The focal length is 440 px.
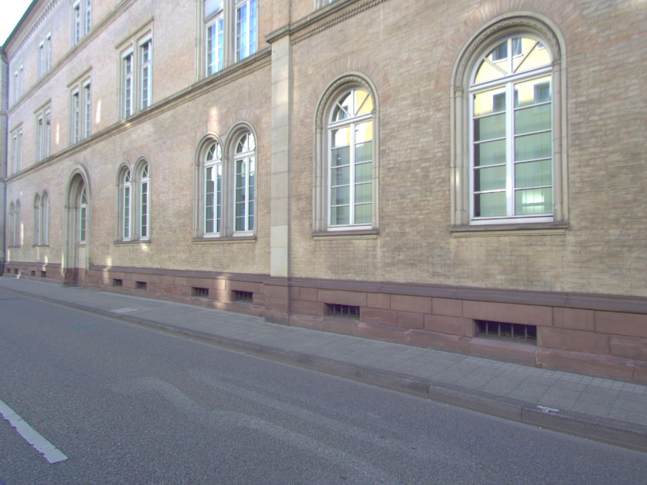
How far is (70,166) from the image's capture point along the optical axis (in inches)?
750

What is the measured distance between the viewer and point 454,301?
250 inches

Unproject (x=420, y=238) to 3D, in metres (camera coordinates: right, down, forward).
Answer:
(1.52, -0.06, 6.88)

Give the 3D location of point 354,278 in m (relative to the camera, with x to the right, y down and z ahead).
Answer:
(0.55, 0.62, 7.73)

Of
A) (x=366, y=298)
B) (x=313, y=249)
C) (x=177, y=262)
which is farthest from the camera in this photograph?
(x=177, y=262)

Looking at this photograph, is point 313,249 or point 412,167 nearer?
point 412,167

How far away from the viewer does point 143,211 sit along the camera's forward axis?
14.8 meters

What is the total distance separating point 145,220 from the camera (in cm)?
1428

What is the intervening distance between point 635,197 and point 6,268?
31.2 meters

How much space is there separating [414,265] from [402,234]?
1.79ft

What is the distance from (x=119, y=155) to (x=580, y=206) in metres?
14.7

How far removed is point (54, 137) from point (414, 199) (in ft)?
66.4

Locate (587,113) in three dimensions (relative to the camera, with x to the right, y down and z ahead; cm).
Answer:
(322, -153, 539)

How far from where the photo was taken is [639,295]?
4953mm

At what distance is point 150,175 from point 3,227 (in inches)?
779

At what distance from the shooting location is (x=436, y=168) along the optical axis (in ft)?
22.0

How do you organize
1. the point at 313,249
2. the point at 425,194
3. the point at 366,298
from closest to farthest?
the point at 425,194 < the point at 366,298 < the point at 313,249

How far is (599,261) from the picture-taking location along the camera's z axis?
17.3 ft

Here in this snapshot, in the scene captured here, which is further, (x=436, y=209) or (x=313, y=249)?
(x=313, y=249)

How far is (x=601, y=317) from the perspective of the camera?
5.16 m

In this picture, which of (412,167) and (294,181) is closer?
(412,167)

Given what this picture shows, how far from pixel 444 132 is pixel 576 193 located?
2.04 meters

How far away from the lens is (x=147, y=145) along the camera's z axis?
1394 centimetres
